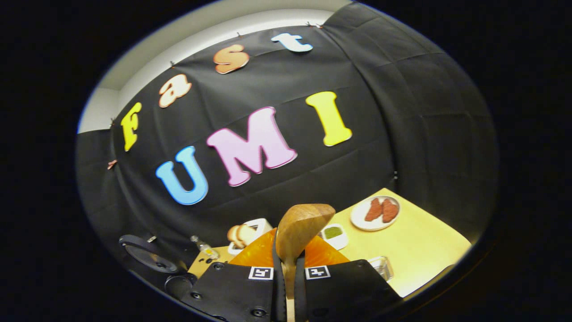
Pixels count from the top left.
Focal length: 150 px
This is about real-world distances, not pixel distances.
> Calculate the distance from the spot at (243,108) to the spot at (254,154).
Taking depth into account, the spot at (243,108) and the spot at (254,154) are 264 millimeters apart.
> Calculate the distance from the spot at (309,180) to the spot at (291,262).
Taking depth into account, the spot at (309,180) and the spot at (291,262) are 627 millimeters apart.
> Calculate the distance from the spot at (351,84) to the spot at (258,68).
Taking depth into account, the spot at (351,84) and the spot at (258,68) are 537 millimeters apart.
> What's the range from the camera to the spot at (254,154)?
The camera sees the spot at (254,154) at a depth of 654 millimeters.
